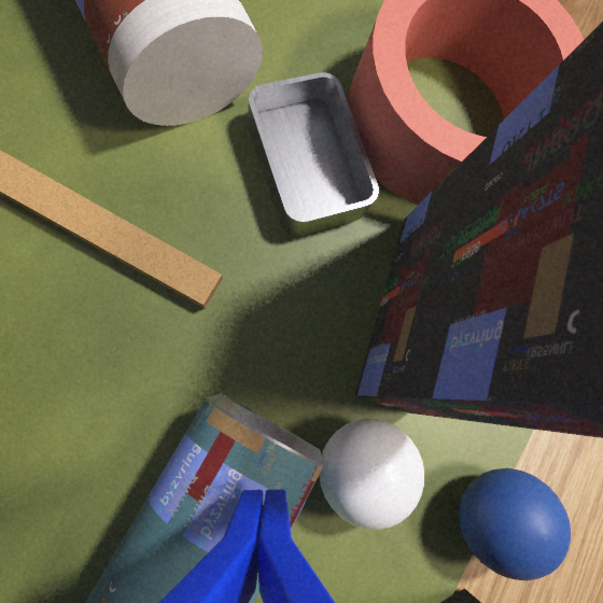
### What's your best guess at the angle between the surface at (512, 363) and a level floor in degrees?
90 deg

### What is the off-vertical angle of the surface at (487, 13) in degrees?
0 deg

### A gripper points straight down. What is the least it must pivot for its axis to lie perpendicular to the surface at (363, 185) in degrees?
89 deg

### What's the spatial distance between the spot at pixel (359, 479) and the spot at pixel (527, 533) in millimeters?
68 mm

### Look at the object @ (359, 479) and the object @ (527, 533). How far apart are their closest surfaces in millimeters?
22 mm

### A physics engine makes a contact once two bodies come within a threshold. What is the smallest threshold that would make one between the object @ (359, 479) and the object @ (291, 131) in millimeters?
90 mm

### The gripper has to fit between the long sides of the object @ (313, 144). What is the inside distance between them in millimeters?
41 mm

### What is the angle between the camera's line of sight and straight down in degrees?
13 deg

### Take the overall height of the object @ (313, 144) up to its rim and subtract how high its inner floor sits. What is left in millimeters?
18 mm

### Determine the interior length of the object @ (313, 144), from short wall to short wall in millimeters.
65 mm

